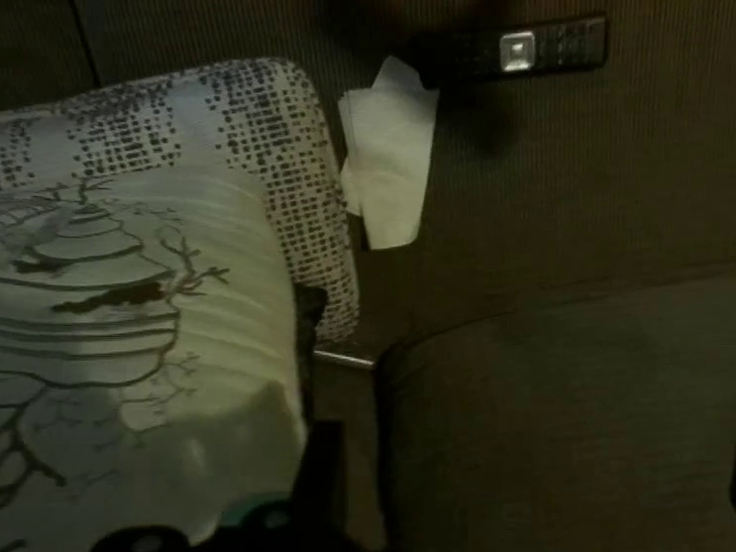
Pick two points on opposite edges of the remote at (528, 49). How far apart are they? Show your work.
True size ≈ 20.9 cm
Opposite edges: (406, 64), (608, 40)
Apparent size = √((608 - 406)² + (64 - 40)²) = 203 px
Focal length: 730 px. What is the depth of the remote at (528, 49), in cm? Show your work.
Distance from the camera = focal length · true size / apparent size = 730 · 20.9 / 203 = 75.2 cm
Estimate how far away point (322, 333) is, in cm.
72.2
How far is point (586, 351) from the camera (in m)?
0.830
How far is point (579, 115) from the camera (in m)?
0.786
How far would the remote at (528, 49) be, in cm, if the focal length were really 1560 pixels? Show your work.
Distance from the camera = focal length · true size / apparent size = 1560 · 20.9 / 203 = 160.6 cm
